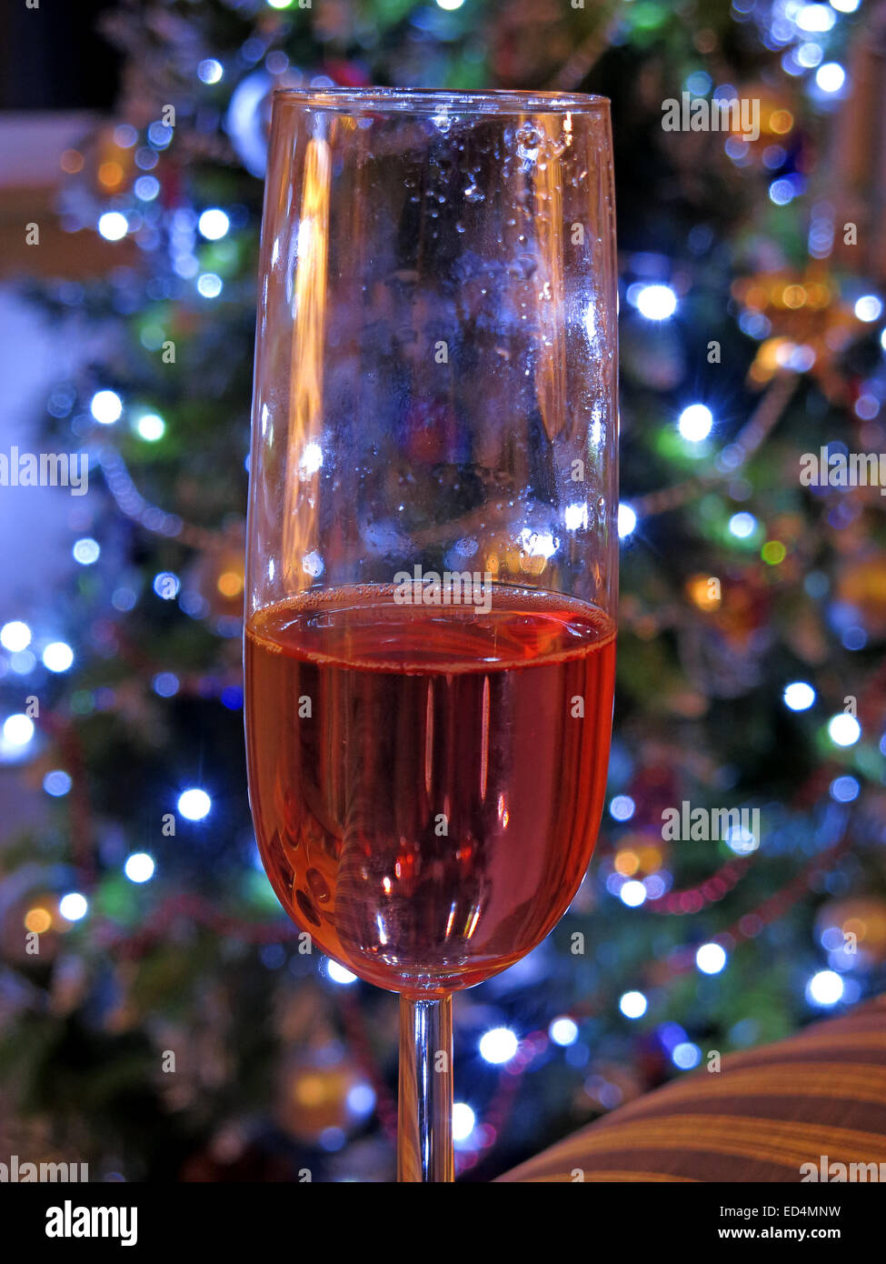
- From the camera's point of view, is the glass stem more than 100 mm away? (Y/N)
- Y
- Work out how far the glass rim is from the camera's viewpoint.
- Around 279 mm
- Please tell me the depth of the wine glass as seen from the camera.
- Around 299 mm
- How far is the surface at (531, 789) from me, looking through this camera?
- Around 292 mm
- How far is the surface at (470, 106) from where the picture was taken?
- Around 279 mm
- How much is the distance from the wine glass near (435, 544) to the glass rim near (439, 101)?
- Around 63 mm
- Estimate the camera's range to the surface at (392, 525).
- Around 295 mm
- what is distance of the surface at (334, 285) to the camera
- Around 286 mm
